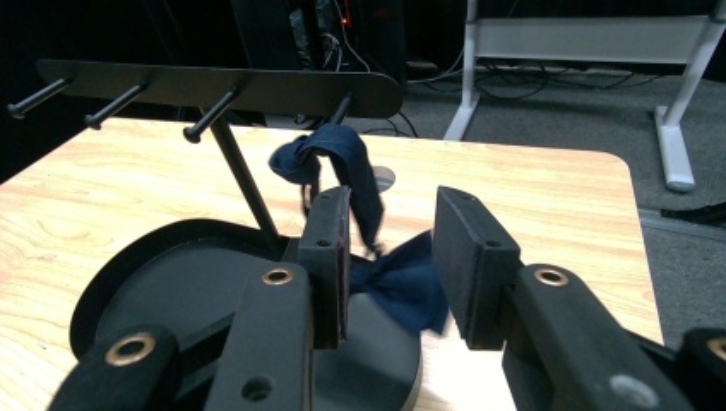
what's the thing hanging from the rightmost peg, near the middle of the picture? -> it's a dark blue bow tie.
which of the rack at (214, 84) and the point at (593, 24) does the camera see from farther away
Format: JSON -> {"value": "point at (593, 24)"}
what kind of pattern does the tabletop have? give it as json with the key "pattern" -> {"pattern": "wood grain"}
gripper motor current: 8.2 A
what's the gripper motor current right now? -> the gripper motor current is 8.2 A.
Which one is more distant from the lens: the point at (151, 245) or the point at (564, 67)? Format: JSON -> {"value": "point at (564, 67)"}
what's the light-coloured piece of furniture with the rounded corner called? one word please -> table
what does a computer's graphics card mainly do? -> it mainly handles rendering images and video for the display.
Please tell me the depth of the point at (262, 374) as seen from the camera. [cm] Format: JSON -> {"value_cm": 4.9}
